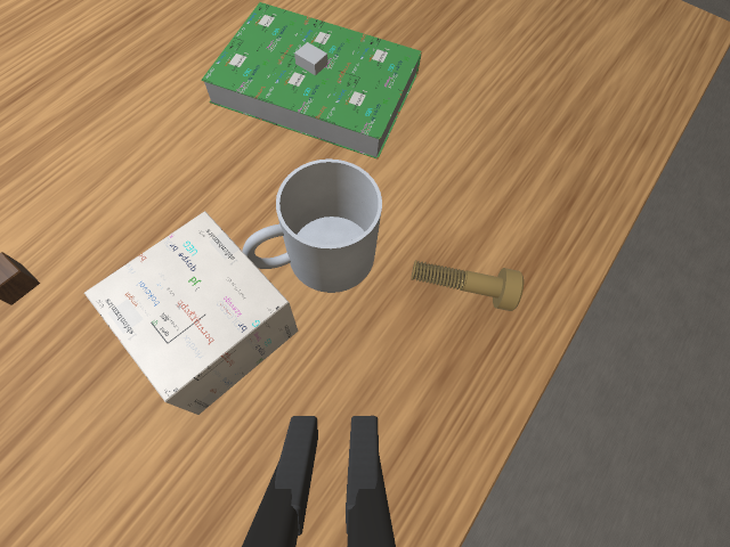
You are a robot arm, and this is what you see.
Question: How far does the camera sit from the mug at x=324, y=218? Round it.
Answer: 45 cm.

Question: Given the block at x=310, y=58 and the bolt at x=476, y=283, return the one closer to the camera.
Answer: The bolt.

Question: What distance separates the point at x=480, y=386 from the camera? Round it.
Answer: 39 cm.

Question: The book at x=306, y=98 is how far from the camera? Round it.
Answer: 47 cm.

Question: how far the cube at x=14, y=279 from the bolt at x=476, y=283
Round it.
Answer: 40 cm.

Question: For this image, is the cube at x=14, y=279 less than 70 cm away from the camera?
Answer: Yes.

